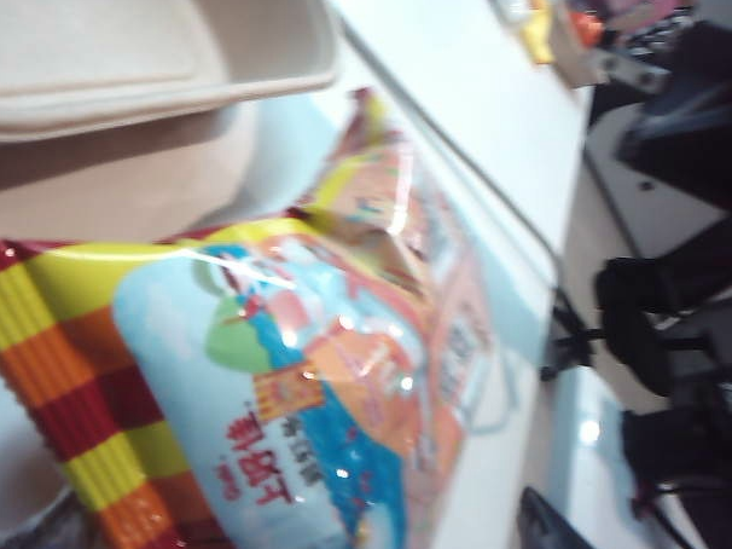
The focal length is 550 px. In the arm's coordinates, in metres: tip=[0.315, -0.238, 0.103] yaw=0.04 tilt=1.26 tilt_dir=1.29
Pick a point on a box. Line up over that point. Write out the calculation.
Box: at (139, 55)
Going straight down, the gripper lands at: (259, 518)
Error right in the picture: about -0.041 m
Error up in the picture: about 0.156 m
Picture right, in the arm's axes = (cos(yaw), sin(yaw)) = (cos(0.04), sin(0.04)) = (0.999, 0.040)
Picture up, in the arm's axes = (-sin(yaw), cos(yaw)) = (-0.040, 0.999)
Move = error right * picture right + error up * picture up = -0.041 * (0.999, 0.040) + 0.156 * (-0.040, 0.999) = (-0.047, 0.154) m
Goal = tip + move = (0.315, -0.238) + (-0.047, 0.154) = (0.268, -0.084) m
Length of the move = sqrt((-0.047)^2 + 0.154^2) = 0.161 m
Already lined up (within 0.02 m)? 0.161 >= 0.02, so no
